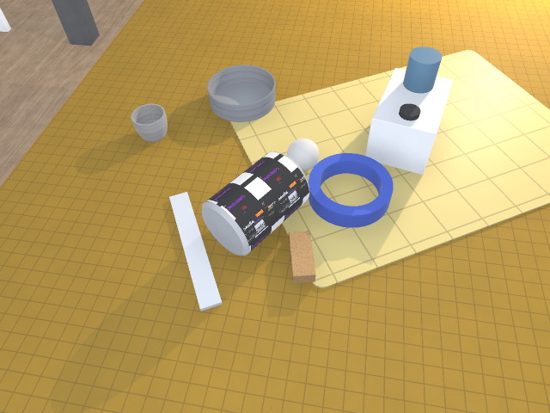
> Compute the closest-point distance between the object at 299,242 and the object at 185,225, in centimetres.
7.9
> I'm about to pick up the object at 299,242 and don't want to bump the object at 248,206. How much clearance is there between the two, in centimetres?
1.3
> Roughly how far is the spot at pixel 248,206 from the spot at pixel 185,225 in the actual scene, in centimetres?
11.1
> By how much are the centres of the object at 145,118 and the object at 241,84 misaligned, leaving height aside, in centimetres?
14.6
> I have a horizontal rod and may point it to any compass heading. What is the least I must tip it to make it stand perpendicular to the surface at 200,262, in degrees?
90
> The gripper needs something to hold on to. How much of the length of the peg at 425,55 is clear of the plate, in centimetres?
4.3
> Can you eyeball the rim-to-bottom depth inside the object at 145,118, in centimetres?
3.3
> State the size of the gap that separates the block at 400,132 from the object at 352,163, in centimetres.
1.8
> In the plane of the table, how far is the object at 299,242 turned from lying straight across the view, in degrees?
87
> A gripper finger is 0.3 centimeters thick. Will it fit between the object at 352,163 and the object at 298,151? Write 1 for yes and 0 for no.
1
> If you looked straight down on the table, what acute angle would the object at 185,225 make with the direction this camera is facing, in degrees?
18
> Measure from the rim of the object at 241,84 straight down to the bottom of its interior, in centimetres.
2.9
